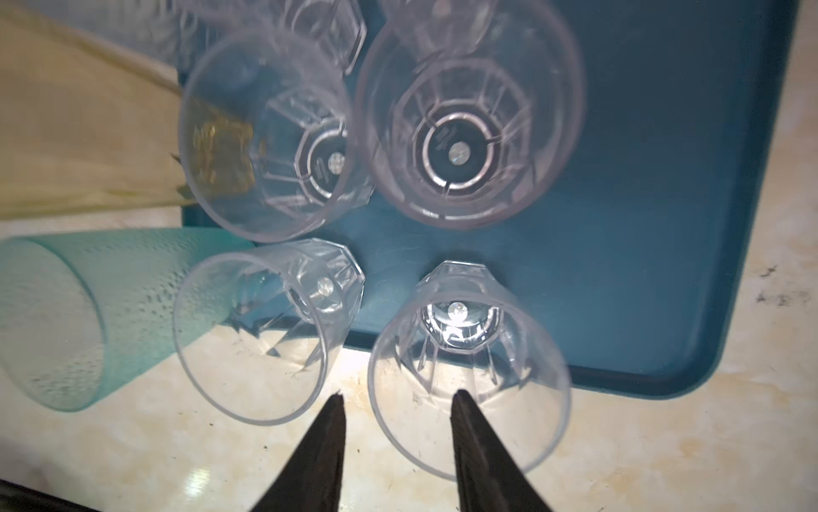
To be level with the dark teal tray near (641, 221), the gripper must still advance 0.109 metres.
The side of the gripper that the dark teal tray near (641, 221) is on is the right.
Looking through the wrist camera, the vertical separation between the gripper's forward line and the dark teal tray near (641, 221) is 0.020 metres up.
